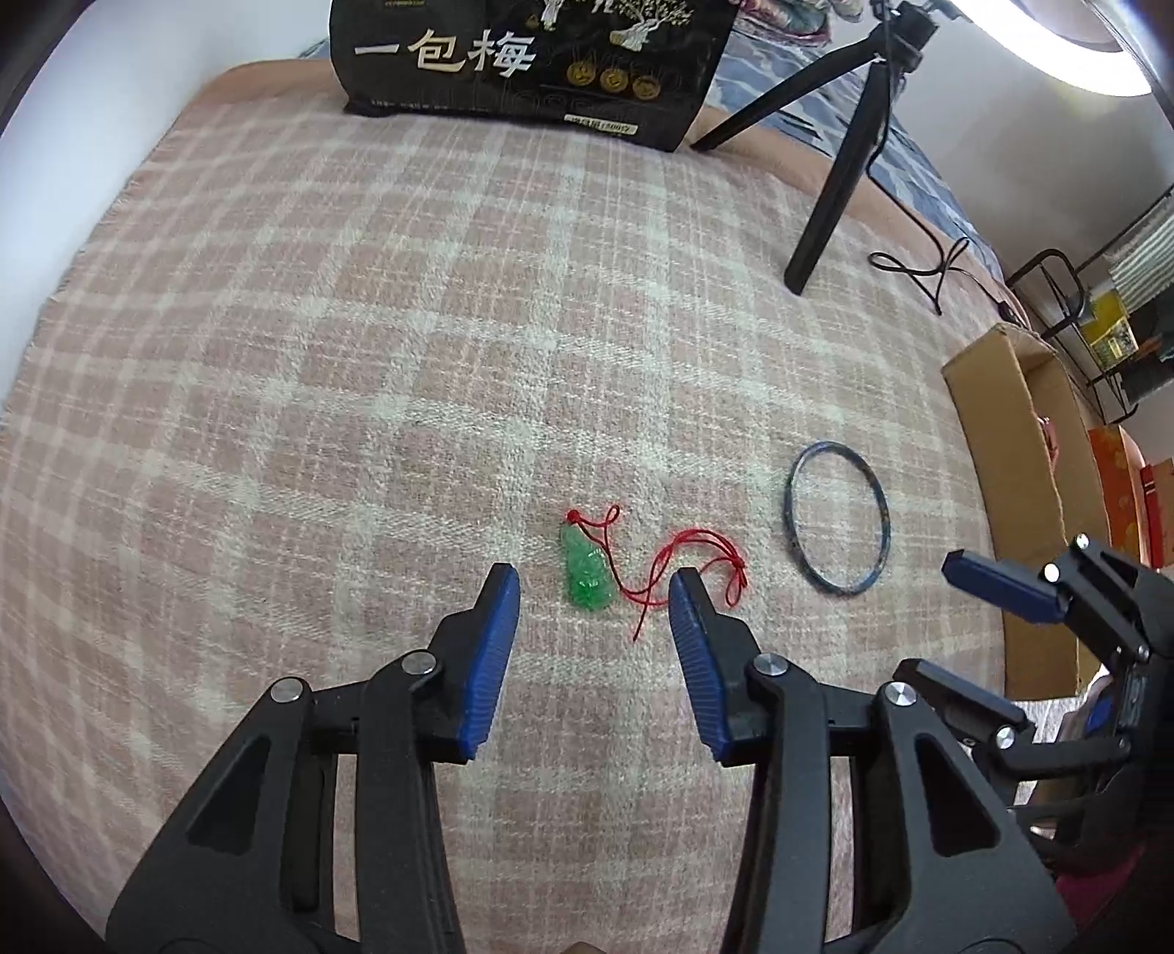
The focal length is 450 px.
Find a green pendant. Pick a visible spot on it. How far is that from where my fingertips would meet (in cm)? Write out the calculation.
Where the fingertips would meet: at (588, 581), depth ≈ 13.1 cm
Green pendant: at (588, 574), depth ≈ 14.7 cm
Ahead = object depth - fingertip depth = 14.7 - 13.1 = 1.6 cm
Right of the fingertips ≈ 0.0 cm
Down from the fingertips ≈ 0.2 cm
Distance = √(ahead² + right² + down²) = √(1.6² + 0.0² + 0.2²) = 1.6 cm
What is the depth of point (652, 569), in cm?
15.2
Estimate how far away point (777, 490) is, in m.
0.176
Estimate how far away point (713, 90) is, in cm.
34.6
